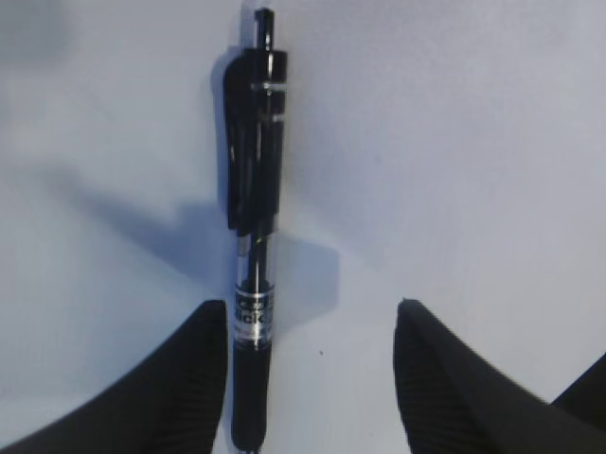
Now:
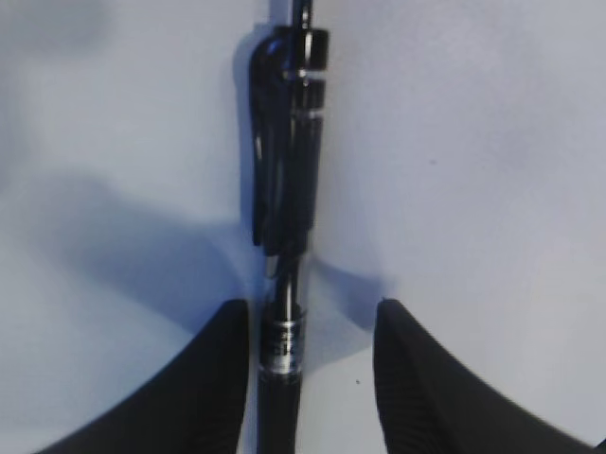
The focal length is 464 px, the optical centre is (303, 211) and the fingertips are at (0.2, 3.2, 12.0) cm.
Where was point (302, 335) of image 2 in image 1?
[270, 306]
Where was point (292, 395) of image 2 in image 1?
[262, 360]
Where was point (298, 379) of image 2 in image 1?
[268, 345]
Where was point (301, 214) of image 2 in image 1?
[268, 201]
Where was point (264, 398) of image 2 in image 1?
[237, 364]
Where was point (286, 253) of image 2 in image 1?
[256, 235]
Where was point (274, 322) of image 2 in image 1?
[245, 293]
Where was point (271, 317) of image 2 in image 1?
[242, 289]
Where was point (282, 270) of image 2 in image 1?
[253, 249]
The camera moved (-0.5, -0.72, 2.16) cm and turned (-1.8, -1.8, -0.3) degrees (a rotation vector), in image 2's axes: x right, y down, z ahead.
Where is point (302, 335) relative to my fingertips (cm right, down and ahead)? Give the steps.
Same point in image 1: (270, 306)
Lens distortion: small
With the camera's turn undone = (270, 306) rotated by (1.8, 1.8, 0.3) degrees = (284, 291)
Parallax in y = 291 − 335 = -44 px
Pixels from centre = 291 − 211 = 80 px
Depth = (focal length × move down − pixels from centre × move ahead) ÷ parallax = (464 × (-0.72) − 80 × 2.16) ÷ (-44) = (-334.08 − 172.8) ÷ (-44) = -506.88 ÷ (-44) = 11.5 cm
Right of the camera = (x − centre x) × depth ÷ focal length = (302 − 303) × 11.5 ÷ 464 = 0.0 cm
Down from the camera = (y − centre y) × depth ÷ focal length = (335 − 211) × 11.5 ÷ 464 = 3.1 cm
Offset = (right, down, depth) − fingertips = (0.0, 3.1, 11.5) − (0.2, 3.2, 12.0) = (-0.2, -0.1, -0.5) cm
Between the fingers? yes
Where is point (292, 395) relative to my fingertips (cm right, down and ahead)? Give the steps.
Same point in image 1: (262, 360)
Lens distortion: small
With the camera's turn undone = (262, 360) rotated by (1.8, 1.8, 0.3) degrees = (276, 344)
Parallax in y = 344 − 395 = -51 px
Pixels from centre = 344 − 211 = 133 px
Depth = (focal length × move down − pixels from centre × move ahead) ÷ parallax = (464 × (-0.72) − 133 × 2.16) ÷ (-51) = (-334.08 − 287.28) ÷ (-51) = -621.36 ÷ (-51) = 12.2 cm
Right of the camera = (x − centre x) × depth ÷ focal length = (292 − 303) × 12.2 ÷ 464 = -0.3 cm
Down from the camera = (y − centre y) × depth ÷ focal length = (395 − 211) × 12.2 ÷ 464 = 4.8 cm
Offset = (right, down, depth) − fingertips = (-0.3, 4.8, 12.2) − (0.2, 3.2, 12.0) = (-0.5, 1.6, 0.2) cm
Between the fingers? maybe
